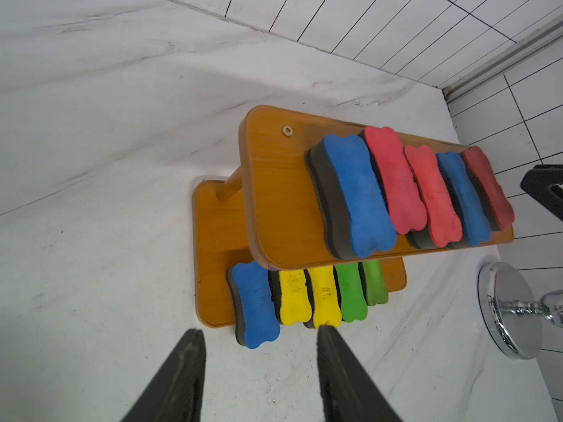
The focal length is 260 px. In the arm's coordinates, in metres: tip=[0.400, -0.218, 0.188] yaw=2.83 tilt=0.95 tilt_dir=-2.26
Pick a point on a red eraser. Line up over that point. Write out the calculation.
Red eraser: pixel (407, 208)
Spot straight below the gripper: (166, 316)
Error right in the image ≈ 0.115 m
Error up in the image ≈ 0.064 m
Image right, in the arm's axes = (cos(yaw), sin(yaw)) = (cos(2.83), sin(2.83)) = (-0.952, 0.307)
Image up, in the arm's axes = (-sin(yaw), cos(yaw)) = (-0.307, -0.952)
Move = error right × image right + error up × image up = 0.115 × (-0.952, 0.307) + 0.064 × (-0.307, -0.952) = (-0.129, -0.026) m
New position = tip + move = (0.400, -0.218) + (-0.129, -0.026) = (0.271, -0.244) m
Length of the move = √((-0.129)² + (-0.026)²) = 0.132 m
Lined up before moving (within 0.02 m)? 0.132 ≥ 0.02, so no
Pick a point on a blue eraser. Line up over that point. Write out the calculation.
Blue eraser: pixel (477, 231)
Spot straight below the gripper: (166, 316)
Error right in the image ≈ 0.193 m
Error up in the image ≈ 0.058 m
Image right, in the arm's axes = (cos(yaw), sin(yaw)) = (cos(2.83), sin(2.83)) = (-0.952, 0.307)
Image up, in the arm's axes = (-sin(yaw), cos(yaw)) = (-0.307, -0.952)
Move = error right × image right + error up × image up = 0.193 × (-0.952, 0.307) + 0.058 × (-0.307, -0.952) = (-0.202, 0.004) m
New position = tip + move = (0.400, -0.218) + (-0.202, 0.004) = (0.198, -0.214) m
Length of the move = √((-0.202)² + 0.004²) = 0.202 m
Lined up before moving (within 0.02 m)? 0.202 ≥ 0.02, so no
